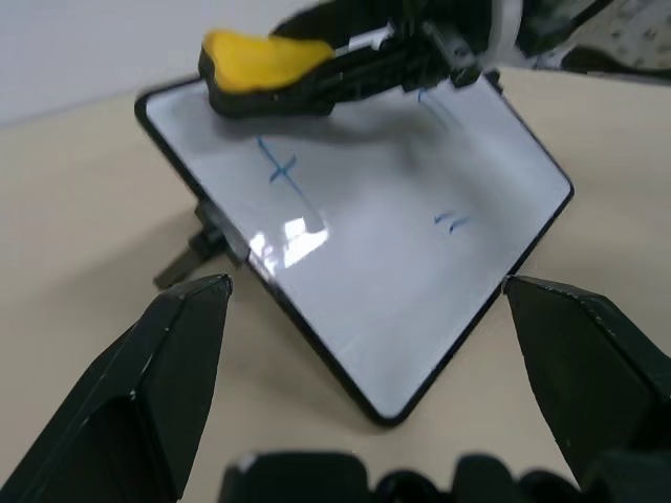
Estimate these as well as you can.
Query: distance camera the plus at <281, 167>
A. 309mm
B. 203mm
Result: B
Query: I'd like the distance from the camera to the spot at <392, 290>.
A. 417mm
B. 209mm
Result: B
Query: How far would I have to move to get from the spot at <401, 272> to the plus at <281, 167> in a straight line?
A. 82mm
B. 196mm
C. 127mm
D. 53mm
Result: A
